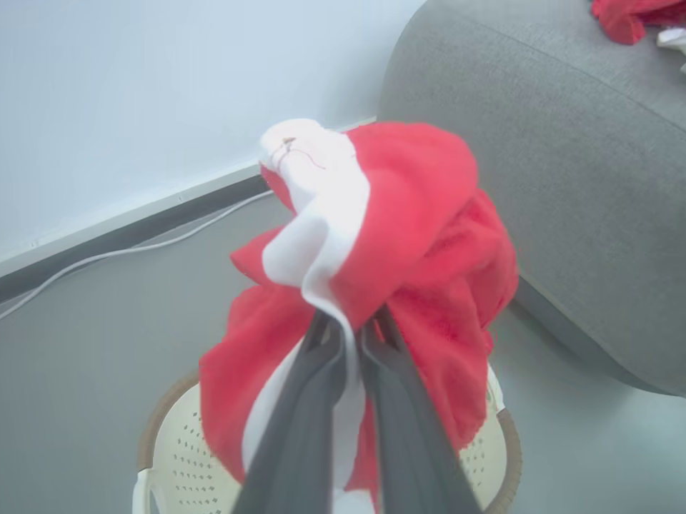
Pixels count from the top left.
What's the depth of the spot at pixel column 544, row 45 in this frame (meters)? 0.322 meters.
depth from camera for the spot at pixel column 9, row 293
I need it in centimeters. 49.2 centimeters.
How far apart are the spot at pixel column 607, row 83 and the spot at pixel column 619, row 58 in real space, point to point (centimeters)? 3.0 centimeters.
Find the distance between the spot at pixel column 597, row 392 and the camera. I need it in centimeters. 45.6 centimeters.
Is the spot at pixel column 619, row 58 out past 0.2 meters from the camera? Yes.
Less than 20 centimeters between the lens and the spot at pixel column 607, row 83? No.
